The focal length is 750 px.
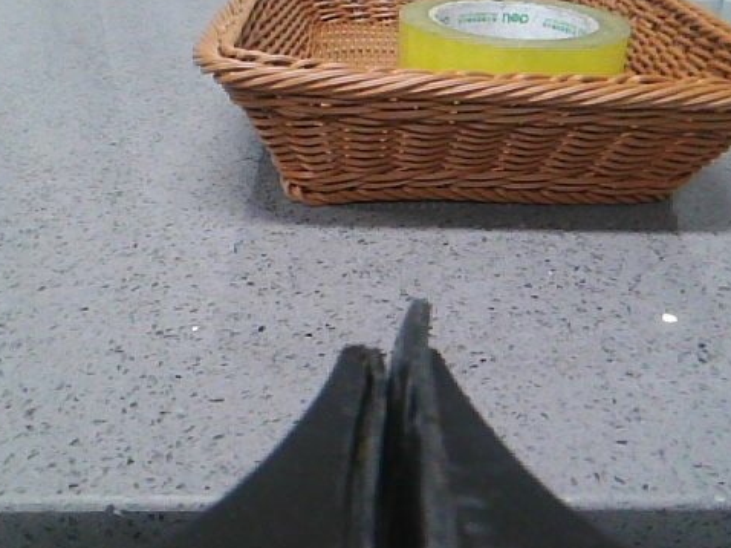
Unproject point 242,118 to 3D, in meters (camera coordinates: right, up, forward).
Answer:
(-0.067, 0.084, 0.407)

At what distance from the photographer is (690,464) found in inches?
7.83

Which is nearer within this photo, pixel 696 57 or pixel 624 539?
pixel 624 539

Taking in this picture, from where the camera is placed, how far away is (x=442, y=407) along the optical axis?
0.311ft

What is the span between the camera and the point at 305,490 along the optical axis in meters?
0.08

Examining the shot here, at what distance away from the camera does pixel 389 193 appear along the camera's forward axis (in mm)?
315

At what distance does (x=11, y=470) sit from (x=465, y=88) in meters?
0.18

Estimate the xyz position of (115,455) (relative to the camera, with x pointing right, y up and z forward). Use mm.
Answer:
(-64, -46, 199)

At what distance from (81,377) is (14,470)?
3.6 cm

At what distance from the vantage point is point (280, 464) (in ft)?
0.27

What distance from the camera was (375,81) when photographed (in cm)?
26.0

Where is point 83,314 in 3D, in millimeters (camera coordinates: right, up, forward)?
(-92, -13, 251)

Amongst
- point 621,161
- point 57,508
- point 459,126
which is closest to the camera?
point 57,508

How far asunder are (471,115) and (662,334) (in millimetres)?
101

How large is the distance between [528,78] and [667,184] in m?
0.09

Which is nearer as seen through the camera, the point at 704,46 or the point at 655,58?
the point at 704,46

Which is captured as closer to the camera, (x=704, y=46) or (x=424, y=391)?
(x=424, y=391)

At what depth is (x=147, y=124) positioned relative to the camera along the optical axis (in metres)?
0.39

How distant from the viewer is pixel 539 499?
0.246 ft

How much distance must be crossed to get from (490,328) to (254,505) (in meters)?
0.18

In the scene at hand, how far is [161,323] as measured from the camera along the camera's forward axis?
24.7 cm

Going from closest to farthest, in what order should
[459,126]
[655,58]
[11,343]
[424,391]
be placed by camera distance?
[424,391] → [11,343] → [459,126] → [655,58]

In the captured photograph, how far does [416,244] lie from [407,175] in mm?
30
